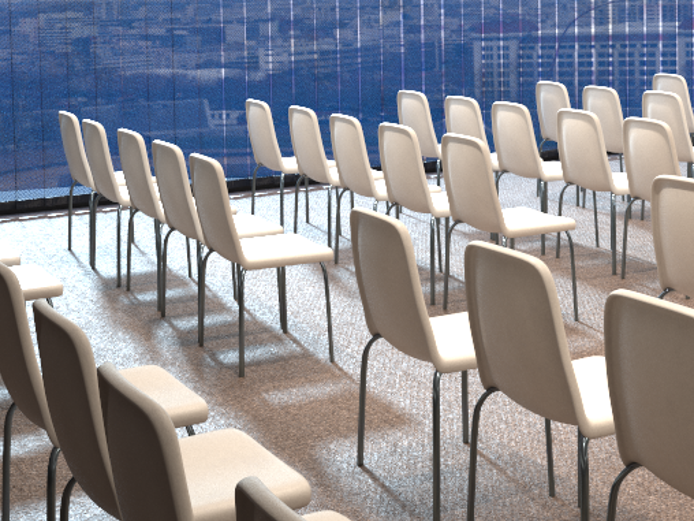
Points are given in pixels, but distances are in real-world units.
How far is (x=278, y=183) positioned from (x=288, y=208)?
0.99 meters

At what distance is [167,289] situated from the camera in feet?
21.6

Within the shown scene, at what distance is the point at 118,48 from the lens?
8.96 meters

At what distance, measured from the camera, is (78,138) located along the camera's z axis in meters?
7.08

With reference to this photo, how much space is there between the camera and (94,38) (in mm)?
8823

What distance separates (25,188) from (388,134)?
369 cm

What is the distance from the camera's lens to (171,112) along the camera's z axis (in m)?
9.24

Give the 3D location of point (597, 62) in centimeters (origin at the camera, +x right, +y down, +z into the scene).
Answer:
(234, -183, 1101)

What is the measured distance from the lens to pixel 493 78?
10541mm

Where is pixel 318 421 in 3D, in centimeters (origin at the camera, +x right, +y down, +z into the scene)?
(-10, 58, 456)

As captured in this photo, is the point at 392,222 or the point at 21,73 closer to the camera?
the point at 392,222

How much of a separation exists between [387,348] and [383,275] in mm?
1785

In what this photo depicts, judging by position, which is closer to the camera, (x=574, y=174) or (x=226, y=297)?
(x=226, y=297)

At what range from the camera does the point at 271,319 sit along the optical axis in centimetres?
595

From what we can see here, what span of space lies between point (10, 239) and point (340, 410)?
13.3 feet

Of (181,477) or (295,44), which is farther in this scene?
(295,44)

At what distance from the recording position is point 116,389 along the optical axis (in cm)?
212

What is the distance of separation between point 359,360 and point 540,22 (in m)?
6.38

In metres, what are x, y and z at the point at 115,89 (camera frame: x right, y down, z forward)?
(-1.76, -1.29, 9.01)

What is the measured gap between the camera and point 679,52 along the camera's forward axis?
11449mm

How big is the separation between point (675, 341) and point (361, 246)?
1.39 m

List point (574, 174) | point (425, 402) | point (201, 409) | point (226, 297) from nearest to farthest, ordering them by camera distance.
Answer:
point (201, 409) < point (425, 402) < point (226, 297) < point (574, 174)

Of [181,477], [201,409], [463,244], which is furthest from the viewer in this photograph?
[463,244]
